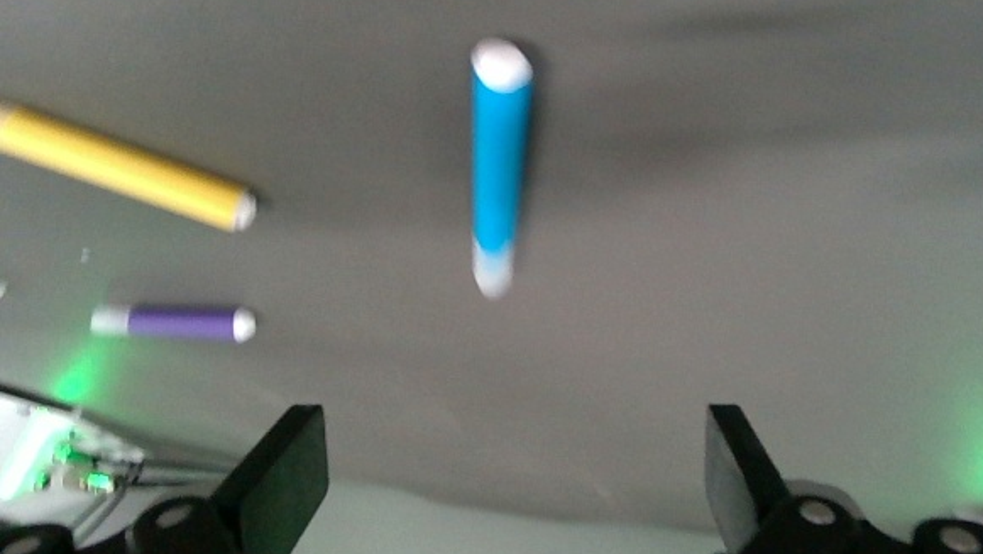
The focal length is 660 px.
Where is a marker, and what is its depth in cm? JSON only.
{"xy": [501, 68], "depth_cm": 18.4}
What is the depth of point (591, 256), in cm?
26.7
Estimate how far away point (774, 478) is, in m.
0.117
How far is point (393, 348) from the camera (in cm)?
38.5
